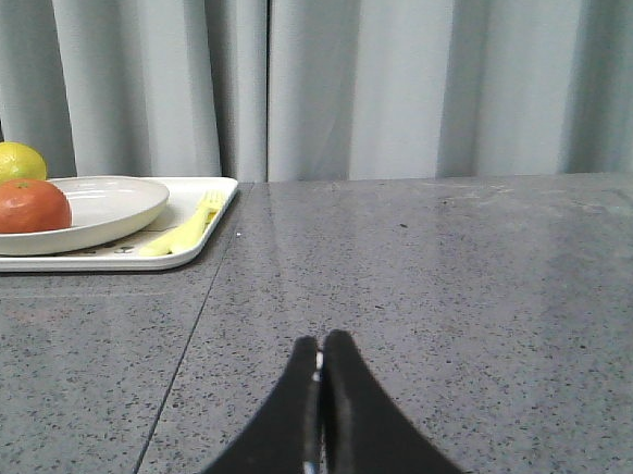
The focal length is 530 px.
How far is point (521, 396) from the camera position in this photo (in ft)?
0.926

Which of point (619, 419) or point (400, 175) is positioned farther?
point (400, 175)

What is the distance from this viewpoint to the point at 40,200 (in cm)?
45.7

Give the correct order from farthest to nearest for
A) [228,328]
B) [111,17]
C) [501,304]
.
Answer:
[111,17]
[501,304]
[228,328]

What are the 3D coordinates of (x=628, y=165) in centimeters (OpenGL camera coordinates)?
(42.6, 9.7, -73.5)

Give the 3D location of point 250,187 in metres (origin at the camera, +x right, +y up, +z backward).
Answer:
(-0.085, 0.064, -0.692)

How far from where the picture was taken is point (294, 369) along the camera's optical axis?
0.096 meters

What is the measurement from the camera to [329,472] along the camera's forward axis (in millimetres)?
93

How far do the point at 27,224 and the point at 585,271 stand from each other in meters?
0.454

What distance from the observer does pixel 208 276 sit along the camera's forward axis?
432mm

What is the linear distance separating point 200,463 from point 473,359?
16.3 cm

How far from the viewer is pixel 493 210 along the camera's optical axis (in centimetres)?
58.1

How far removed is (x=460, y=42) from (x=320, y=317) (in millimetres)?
468

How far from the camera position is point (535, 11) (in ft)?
2.185

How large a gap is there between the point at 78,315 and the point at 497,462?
0.924 ft

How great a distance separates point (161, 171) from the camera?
728 millimetres

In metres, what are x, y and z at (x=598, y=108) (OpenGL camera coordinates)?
(0.381, 0.174, -0.724)

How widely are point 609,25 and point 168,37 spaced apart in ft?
1.826

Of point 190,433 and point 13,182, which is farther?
point 13,182

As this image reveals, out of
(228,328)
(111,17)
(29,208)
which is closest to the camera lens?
(228,328)

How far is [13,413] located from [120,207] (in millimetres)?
357

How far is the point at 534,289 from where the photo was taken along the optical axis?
399 mm

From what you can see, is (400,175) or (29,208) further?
(400,175)
